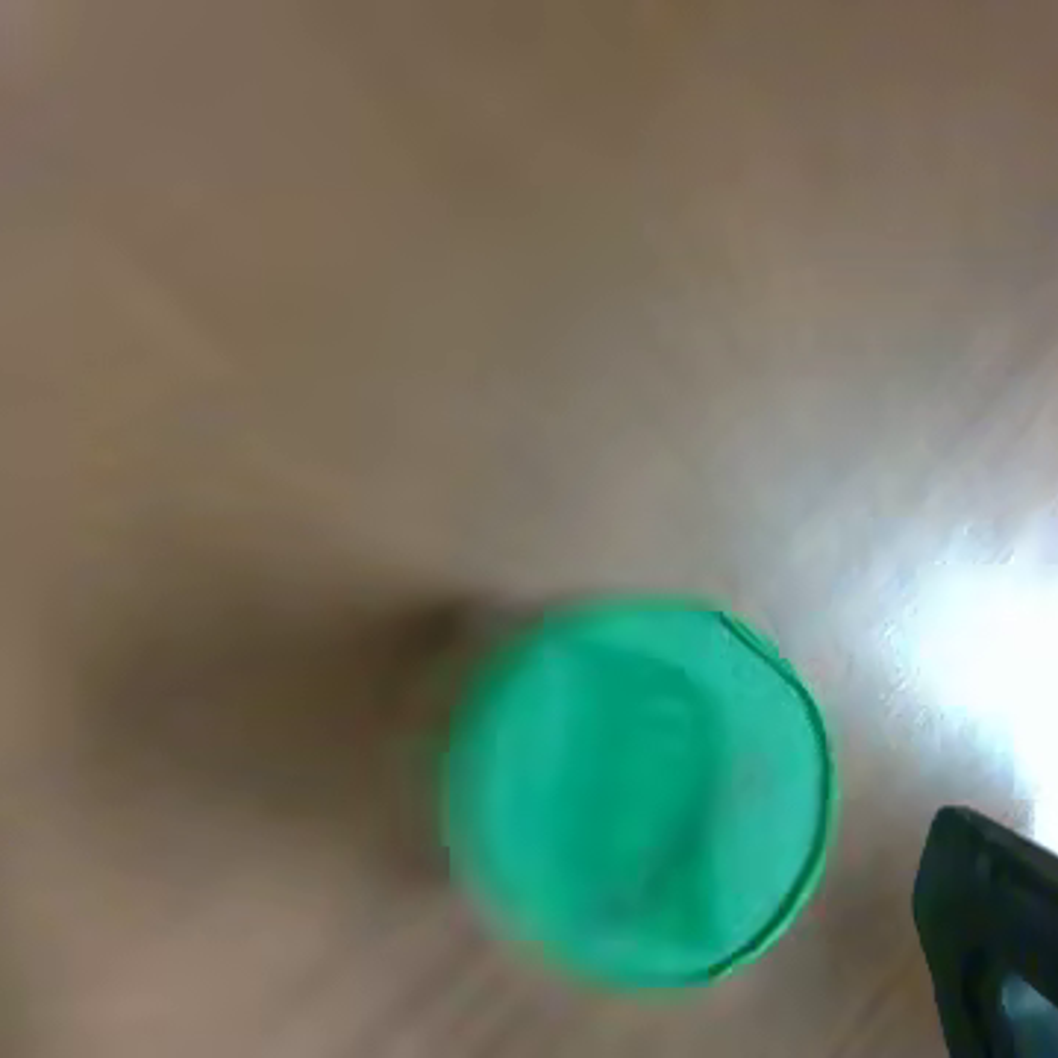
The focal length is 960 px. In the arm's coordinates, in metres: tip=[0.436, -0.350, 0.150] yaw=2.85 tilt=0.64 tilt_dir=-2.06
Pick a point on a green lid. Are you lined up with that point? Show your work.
Green lid: pixel (636, 786)
Spot straight below the gripper: (362, 763)
Offset right in the picture ≈ 0.043 m
Offset up in the picture ≈ 0.002 m
Picture right, in the arm's axes = (cos(yaw), sin(yaw)) = (cos(2.85), sin(2.85)) = (-0.958, 0.287)
Picture up, in the arm's axes = (-sin(yaw), cos(yaw)) = (-0.287, -0.958)
Move = offset right * picture right + offset up * picture up = 0.043 * (-0.958, 0.287) + 0.002 * (-0.287, -0.958) = (-0.042, 0.010) m
Target = tip + move = (0.436, -0.350) + (-0.042, 0.010) = (0.394, -0.340) m
Distance to move = sqrt((-0.042)^2 + 0.010^2) = 0.043 m
Lined up (within 0.02 m)? 0.043 >= 0.02, so no
